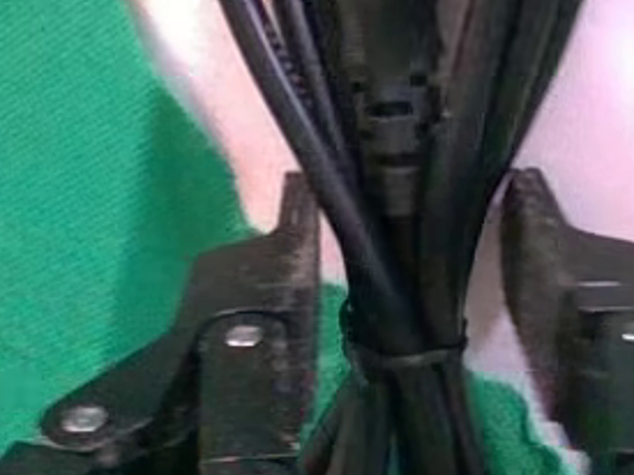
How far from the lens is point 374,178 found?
14.8cm

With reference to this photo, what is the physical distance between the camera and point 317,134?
14.7 cm

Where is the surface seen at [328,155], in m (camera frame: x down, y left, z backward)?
(-0.012, -0.002, -0.146)

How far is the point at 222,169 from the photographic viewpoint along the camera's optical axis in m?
0.188

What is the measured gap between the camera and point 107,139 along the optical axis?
0.640ft

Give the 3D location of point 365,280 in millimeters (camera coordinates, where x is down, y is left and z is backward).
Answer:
(6, -7, -147)

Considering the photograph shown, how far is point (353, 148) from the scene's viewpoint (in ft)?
0.488

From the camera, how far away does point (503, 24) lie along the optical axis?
13.7cm

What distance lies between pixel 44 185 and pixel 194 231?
3.4 centimetres

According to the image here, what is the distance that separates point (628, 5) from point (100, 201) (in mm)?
107

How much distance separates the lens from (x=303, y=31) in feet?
0.484

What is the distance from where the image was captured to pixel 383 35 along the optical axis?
0.144 m

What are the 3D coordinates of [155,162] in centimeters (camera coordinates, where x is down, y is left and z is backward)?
(-1.4, 3.1, -19.2)

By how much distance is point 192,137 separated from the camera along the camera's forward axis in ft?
0.616
